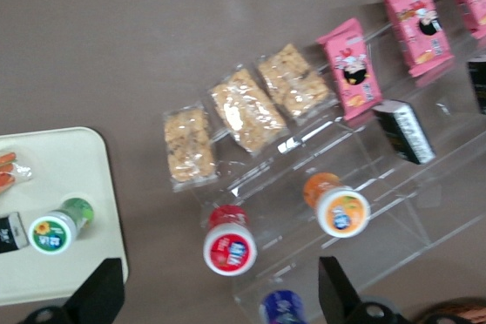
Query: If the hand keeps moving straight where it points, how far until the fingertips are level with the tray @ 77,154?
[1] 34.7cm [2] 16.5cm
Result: 1
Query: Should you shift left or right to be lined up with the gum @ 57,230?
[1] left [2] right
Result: 1
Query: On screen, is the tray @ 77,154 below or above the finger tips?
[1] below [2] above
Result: 2
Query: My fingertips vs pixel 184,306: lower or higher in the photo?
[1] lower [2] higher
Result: 2
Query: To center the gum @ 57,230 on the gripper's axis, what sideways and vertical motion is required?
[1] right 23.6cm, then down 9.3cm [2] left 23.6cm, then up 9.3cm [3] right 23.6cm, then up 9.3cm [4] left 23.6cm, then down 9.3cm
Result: 4
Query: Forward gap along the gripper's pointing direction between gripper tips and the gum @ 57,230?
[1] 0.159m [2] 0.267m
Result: 2
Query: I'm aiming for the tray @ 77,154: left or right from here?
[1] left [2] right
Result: 1
